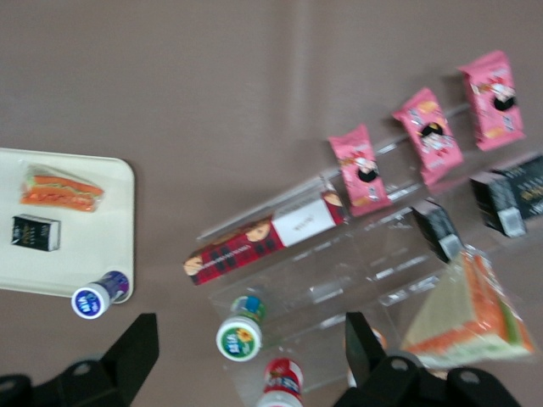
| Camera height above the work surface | 54.3 cm |
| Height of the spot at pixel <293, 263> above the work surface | 0.0 cm |
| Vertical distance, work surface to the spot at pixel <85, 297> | 8.4 cm |
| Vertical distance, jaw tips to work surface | 40.0 cm |
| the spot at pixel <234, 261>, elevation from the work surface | 11.1 cm |
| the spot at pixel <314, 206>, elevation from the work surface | 11.2 cm |
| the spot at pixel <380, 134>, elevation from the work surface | 0.0 cm |
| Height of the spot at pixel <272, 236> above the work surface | 11.2 cm |
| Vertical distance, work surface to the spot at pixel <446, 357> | 20.3 cm |
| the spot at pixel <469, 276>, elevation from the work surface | 19.0 cm |
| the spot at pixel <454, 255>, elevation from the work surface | 14.4 cm |
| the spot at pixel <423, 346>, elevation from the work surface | 18.9 cm |
